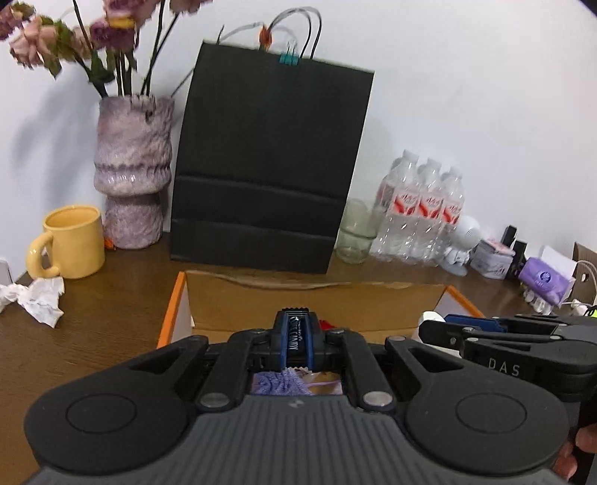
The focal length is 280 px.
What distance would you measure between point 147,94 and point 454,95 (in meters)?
0.588

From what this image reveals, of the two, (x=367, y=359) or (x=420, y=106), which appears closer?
(x=367, y=359)

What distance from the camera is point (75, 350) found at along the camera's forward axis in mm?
202

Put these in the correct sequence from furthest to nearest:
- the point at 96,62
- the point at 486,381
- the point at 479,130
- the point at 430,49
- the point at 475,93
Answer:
the point at 479,130 → the point at 475,93 → the point at 430,49 → the point at 96,62 → the point at 486,381

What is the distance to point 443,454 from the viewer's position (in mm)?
37

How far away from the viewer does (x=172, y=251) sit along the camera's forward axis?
0.400 metres

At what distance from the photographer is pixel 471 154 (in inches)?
20.94

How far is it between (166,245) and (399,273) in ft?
1.430

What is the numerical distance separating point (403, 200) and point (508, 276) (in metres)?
0.440

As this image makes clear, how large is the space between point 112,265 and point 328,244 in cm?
33.7

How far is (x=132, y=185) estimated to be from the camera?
34.5cm

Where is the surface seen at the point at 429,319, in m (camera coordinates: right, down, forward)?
(0.108, 0.056, 0.202)

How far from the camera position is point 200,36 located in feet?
1.182

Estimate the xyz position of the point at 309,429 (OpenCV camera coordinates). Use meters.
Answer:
(0.003, 0.037, 0.049)

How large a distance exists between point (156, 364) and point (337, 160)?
1.202ft

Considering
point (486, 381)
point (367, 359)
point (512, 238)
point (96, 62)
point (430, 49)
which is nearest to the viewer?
point (486, 381)

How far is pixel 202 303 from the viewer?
269 mm

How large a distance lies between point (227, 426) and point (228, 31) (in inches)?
21.09

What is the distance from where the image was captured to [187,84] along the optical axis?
0.383 m

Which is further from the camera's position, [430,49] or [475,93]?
[475,93]

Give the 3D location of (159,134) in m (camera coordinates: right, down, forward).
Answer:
(-0.201, -0.168, 0.347)

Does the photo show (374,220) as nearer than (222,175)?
No

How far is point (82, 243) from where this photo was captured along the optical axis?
28.8 cm
